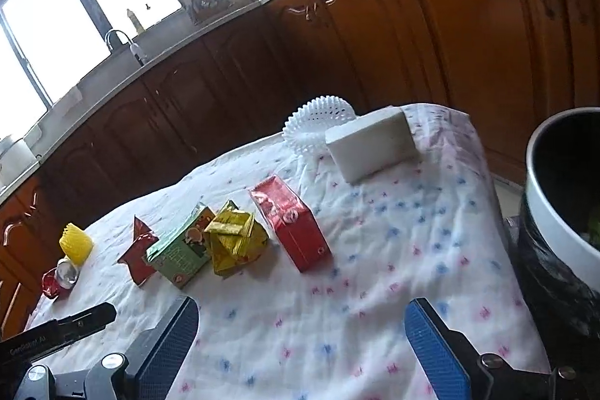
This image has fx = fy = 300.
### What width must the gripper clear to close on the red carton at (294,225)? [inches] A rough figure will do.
It measures about 1 in.

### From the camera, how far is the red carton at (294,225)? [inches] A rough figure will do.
Somewhere near 8 in.

